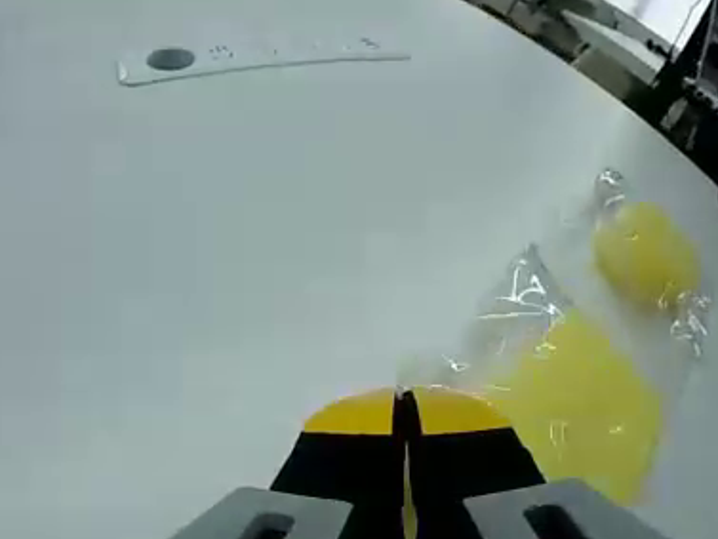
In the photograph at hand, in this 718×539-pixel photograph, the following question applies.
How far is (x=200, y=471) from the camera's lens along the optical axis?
0.122 metres

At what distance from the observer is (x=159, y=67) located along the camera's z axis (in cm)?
25.9

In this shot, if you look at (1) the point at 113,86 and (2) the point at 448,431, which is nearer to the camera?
(2) the point at 448,431

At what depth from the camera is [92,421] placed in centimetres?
11.7

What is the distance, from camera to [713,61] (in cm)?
51.6

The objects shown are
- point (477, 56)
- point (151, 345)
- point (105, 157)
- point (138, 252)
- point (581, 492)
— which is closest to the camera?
point (581, 492)

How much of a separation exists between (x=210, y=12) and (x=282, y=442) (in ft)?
1.363

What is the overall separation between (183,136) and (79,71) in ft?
0.438

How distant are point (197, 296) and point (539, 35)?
16.465 feet

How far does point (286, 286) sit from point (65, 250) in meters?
0.110

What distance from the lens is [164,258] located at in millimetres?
169

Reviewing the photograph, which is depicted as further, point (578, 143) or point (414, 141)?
point (578, 143)

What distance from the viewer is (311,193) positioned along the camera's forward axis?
0.724 ft

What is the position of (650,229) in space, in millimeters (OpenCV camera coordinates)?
(198, -20, 223)

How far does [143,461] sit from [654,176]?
1.817 ft

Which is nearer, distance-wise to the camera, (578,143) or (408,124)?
(408,124)

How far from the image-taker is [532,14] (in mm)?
3720

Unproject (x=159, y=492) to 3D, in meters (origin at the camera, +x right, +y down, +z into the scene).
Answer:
(-0.070, 0.079, 0.112)

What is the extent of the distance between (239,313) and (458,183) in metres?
0.171

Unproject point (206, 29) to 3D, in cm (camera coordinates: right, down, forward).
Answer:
(-15.5, -22.2, 31.9)

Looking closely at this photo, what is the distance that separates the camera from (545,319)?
0.205m

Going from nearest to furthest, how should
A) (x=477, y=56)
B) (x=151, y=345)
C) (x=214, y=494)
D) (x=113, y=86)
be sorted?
1. (x=214, y=494)
2. (x=151, y=345)
3. (x=113, y=86)
4. (x=477, y=56)

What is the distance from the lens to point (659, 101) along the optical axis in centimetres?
67.3
